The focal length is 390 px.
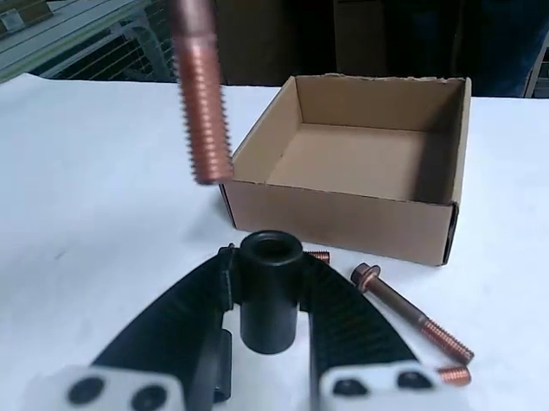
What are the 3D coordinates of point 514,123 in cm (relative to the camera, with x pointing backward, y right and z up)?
(-37.1, 23.1, 7.8)

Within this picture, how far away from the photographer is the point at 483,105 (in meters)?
0.397

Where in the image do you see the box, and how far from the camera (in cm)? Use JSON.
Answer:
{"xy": [360, 209], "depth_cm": 26.2}

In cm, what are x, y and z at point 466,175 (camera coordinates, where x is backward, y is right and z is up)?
(-33.2, 16.4, 2.6)

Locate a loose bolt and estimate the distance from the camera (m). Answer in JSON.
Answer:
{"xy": [408, 312], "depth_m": 0.237}

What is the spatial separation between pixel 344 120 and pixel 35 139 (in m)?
0.369

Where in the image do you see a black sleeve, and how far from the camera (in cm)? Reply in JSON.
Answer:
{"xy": [267, 295], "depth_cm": 13.2}

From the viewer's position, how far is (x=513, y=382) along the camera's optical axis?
206 mm

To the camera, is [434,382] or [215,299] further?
[215,299]

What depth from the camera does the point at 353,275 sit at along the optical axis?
0.269m

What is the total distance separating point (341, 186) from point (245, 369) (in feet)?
0.605

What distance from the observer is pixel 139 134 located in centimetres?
44.9

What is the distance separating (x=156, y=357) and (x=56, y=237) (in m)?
0.294

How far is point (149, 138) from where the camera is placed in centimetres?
43.9

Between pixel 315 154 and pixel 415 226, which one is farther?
pixel 315 154

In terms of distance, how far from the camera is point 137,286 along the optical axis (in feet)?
0.929

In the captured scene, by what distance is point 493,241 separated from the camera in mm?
275

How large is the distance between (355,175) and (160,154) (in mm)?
203

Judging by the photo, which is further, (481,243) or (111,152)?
(111,152)

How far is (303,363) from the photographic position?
0.233m
